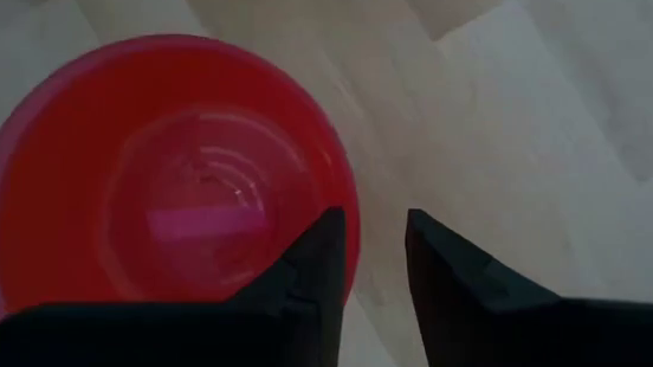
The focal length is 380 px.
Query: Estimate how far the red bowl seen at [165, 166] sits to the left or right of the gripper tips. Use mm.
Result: 66 millimeters to the left or so.
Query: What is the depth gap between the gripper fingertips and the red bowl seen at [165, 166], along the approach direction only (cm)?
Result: Still 2.0 centimeters.
